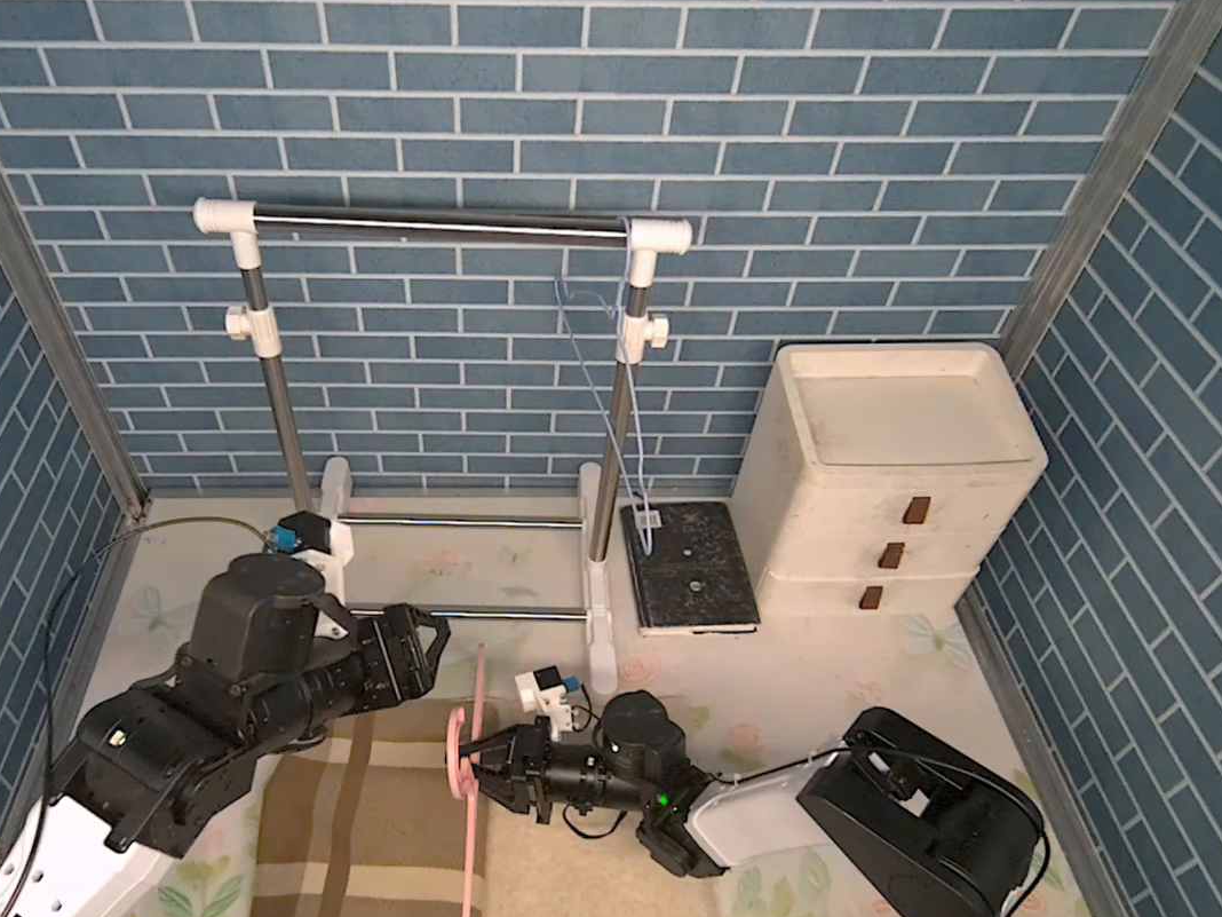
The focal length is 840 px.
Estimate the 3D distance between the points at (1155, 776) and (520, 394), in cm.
83.2
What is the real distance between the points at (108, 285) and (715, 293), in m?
0.730
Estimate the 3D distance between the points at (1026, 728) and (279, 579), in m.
0.982
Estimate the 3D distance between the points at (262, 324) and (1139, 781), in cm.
101.0
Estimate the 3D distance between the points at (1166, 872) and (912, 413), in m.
0.541
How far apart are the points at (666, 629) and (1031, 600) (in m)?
0.461
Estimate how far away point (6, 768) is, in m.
0.959
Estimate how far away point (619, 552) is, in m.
1.177
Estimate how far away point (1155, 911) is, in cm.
86.3
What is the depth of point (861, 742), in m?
0.575
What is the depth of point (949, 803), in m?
0.533
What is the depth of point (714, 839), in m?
0.684
